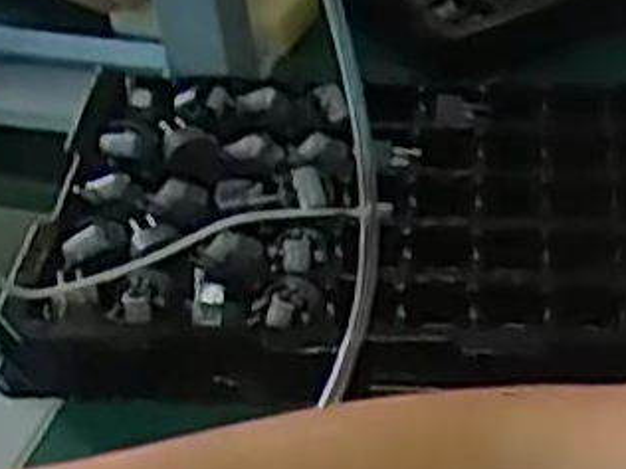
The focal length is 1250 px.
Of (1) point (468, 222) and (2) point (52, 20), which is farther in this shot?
(2) point (52, 20)

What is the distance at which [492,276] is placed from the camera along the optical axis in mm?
556

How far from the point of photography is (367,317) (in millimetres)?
539

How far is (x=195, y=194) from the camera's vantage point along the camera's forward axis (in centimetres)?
61.9

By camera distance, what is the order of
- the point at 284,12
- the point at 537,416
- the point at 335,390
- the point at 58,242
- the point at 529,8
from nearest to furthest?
1. the point at 537,416
2. the point at 335,390
3. the point at 58,242
4. the point at 529,8
5. the point at 284,12

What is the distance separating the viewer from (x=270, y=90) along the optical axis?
66.9 centimetres

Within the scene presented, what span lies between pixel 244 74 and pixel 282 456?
36.6 cm

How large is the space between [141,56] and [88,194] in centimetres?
17.4

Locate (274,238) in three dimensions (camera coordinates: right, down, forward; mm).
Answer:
(-18, 2, 586)

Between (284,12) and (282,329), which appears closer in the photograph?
(282,329)

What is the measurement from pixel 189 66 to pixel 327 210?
0.17 meters

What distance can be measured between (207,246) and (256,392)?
0.08 m

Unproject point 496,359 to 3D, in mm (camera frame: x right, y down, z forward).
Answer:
(76, 51, 513)

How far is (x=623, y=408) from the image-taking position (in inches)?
14.08

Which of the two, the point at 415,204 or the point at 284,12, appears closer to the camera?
the point at 415,204

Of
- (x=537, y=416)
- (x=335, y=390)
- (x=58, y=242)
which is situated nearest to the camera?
(x=537, y=416)

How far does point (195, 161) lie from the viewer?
628 mm

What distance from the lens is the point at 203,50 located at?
2.316 ft

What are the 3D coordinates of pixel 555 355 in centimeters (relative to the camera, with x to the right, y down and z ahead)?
(9.9, 4.9, 50.8)

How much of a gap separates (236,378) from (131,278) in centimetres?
6.8

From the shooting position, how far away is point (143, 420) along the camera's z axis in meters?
0.55

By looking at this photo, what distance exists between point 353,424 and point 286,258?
206mm

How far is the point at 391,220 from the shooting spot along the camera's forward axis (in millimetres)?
597
